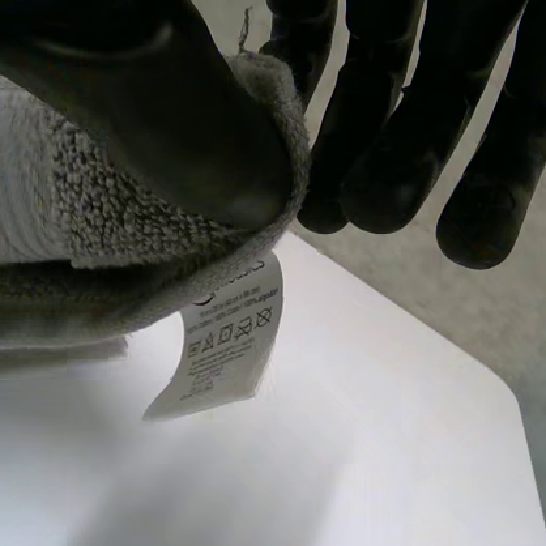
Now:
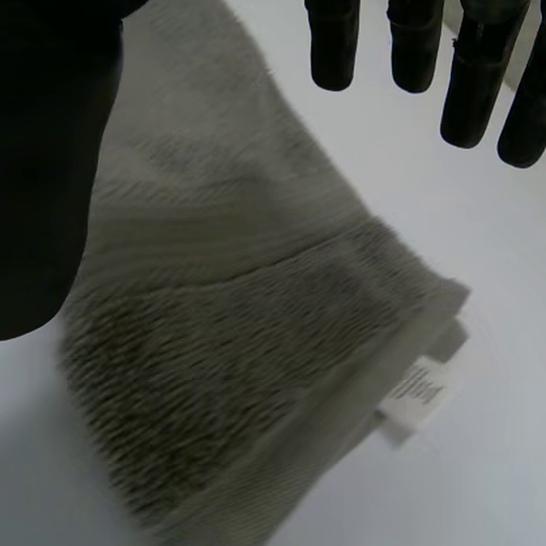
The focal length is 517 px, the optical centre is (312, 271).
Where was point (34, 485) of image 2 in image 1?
out of view
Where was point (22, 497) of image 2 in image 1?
out of view
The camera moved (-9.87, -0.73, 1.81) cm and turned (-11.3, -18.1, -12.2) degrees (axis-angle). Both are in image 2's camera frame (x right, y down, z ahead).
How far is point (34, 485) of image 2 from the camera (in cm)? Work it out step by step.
Same point in image 1: out of view, so can't triangulate
Depth by eye ≈ 18.8 cm
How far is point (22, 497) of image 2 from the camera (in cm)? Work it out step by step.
Same point in image 1: out of view, so can't triangulate
Depth by eye ≈ 18.5 cm
